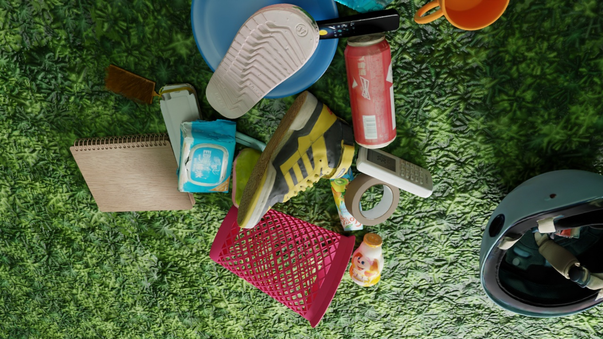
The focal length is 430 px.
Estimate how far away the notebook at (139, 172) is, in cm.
84.9
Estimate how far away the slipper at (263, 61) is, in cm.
63.5
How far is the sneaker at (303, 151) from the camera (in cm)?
69.9
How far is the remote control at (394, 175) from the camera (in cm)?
72.7
